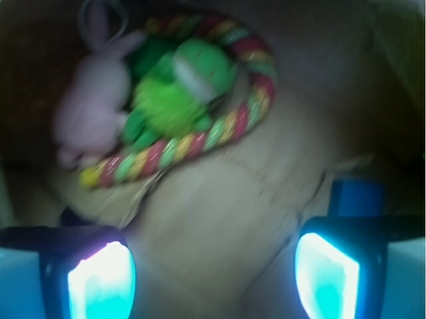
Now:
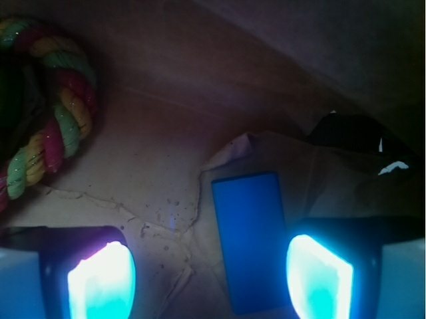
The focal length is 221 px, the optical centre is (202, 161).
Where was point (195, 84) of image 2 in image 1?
[338, 109]
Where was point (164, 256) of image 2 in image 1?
[283, 221]
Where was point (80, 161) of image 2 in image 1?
[244, 138]
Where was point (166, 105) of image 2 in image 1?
[312, 117]
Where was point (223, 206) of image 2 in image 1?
[345, 197]
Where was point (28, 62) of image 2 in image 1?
[233, 60]
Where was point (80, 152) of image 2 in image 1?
[246, 133]
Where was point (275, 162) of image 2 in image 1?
[378, 180]
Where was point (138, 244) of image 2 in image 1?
[269, 208]
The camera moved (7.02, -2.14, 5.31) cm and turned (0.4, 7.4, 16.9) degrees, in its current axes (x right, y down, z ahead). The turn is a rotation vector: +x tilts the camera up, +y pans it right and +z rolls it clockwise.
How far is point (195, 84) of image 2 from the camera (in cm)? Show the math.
In image 1: (338, 109)
Lens distortion: too large to triangulate
Depth by eye ≈ 12.1 cm
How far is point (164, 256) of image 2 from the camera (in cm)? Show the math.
In image 1: (283, 221)
Lens distortion: small
Corrected for the turn = (283, 221) rotated by (-0.4, -7.4, -16.9) degrees = (266, 199)
Shift in x = 266 − 164 = 102 px
Pixels from centre = 266 − 202 = 64 px
Depth = (focal length × move right − pixels from centre × move ahead) / shift = (221 × 7.02 − 64 × 5.31) / 102 = (1551.42 − 339.84) / 102 = 1211.58 / 102 = 11.9 cm
